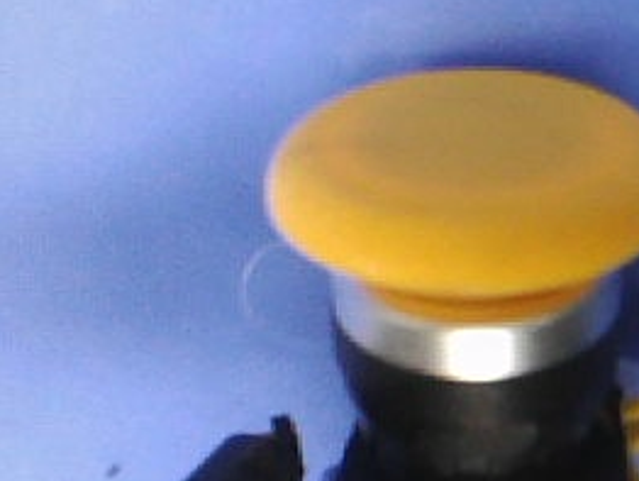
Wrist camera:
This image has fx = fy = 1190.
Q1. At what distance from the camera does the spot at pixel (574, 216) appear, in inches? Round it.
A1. 4 inches

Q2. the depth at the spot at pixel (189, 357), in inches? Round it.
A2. 6 inches

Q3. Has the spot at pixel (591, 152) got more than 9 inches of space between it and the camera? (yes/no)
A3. No

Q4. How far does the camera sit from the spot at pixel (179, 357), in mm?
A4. 152 millimetres

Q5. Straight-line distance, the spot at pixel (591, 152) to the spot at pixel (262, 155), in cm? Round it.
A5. 4 centimetres

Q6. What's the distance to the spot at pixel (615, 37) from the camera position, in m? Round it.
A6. 0.12 metres

